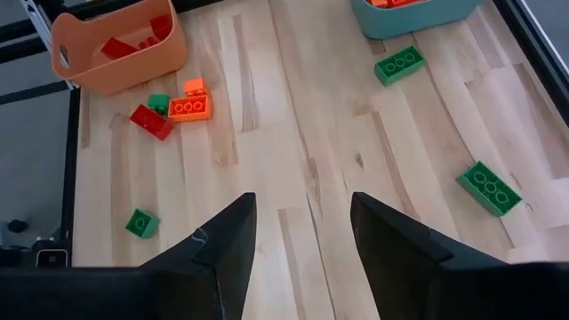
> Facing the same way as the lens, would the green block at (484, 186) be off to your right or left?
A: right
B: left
A
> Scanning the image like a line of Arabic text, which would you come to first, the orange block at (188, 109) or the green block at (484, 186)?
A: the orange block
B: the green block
B
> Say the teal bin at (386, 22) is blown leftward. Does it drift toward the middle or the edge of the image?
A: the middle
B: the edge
A
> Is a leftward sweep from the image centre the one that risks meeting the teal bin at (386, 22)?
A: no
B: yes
A
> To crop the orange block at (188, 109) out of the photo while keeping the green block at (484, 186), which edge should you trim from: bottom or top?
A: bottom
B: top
B
